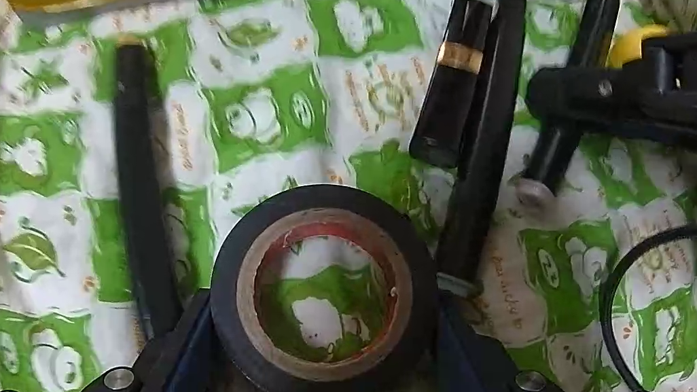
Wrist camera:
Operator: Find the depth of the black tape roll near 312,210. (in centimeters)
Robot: 11.5 cm.
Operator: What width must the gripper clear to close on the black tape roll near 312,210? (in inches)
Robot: 2.3 in.
